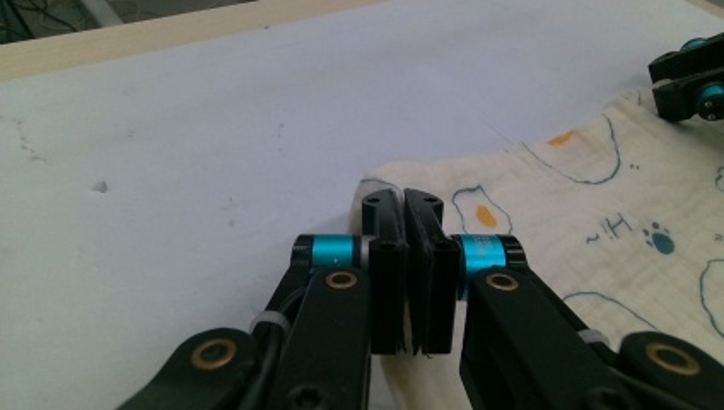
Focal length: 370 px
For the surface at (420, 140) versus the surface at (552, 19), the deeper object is the surface at (552, 19).
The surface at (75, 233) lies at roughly 142 millimetres from the camera.
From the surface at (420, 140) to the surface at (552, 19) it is 204 millimetres.
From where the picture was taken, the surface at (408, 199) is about 102 millimetres away.
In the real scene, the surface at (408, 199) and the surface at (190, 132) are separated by 129 millimetres, point to point.
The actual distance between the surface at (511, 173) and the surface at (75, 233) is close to 194 millimetres.
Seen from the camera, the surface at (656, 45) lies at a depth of 297 millimetres.
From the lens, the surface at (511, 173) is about 188 millimetres away.
